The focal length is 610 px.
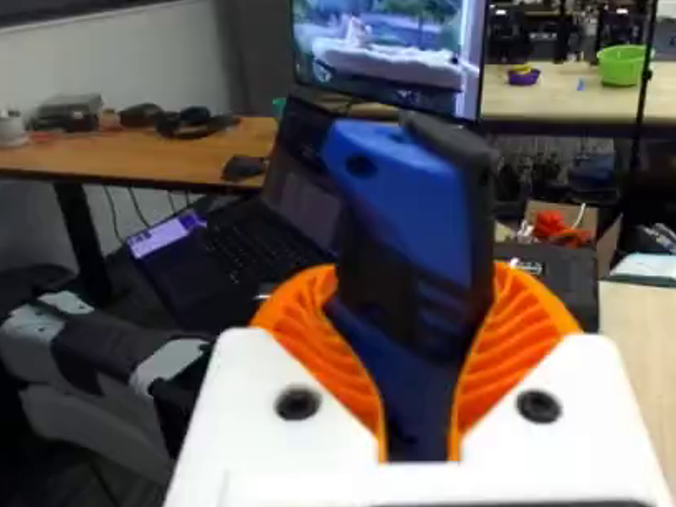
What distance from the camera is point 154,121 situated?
2.156 m

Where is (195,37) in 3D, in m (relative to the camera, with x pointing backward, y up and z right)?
(-3.215, 1.135, -0.736)

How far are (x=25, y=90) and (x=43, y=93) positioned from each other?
0.081 metres

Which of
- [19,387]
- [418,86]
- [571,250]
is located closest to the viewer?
[19,387]

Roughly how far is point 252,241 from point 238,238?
0.033 metres

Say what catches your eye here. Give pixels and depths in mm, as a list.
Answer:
- lit screen (389,32): 1523 mm

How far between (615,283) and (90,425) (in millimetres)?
743

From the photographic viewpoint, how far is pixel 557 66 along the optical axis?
2686 millimetres

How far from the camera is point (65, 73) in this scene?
254.5 cm

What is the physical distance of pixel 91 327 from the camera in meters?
0.493

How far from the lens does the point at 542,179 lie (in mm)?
2944

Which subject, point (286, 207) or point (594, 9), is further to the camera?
point (594, 9)

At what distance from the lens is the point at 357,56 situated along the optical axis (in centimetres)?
162.1

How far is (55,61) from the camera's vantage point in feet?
8.204

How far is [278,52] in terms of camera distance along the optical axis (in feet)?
10.423

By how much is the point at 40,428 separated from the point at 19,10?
2.284m

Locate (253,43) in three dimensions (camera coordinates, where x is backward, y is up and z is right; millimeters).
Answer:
(-3226, 1114, -441)

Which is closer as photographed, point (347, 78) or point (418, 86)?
point (418, 86)
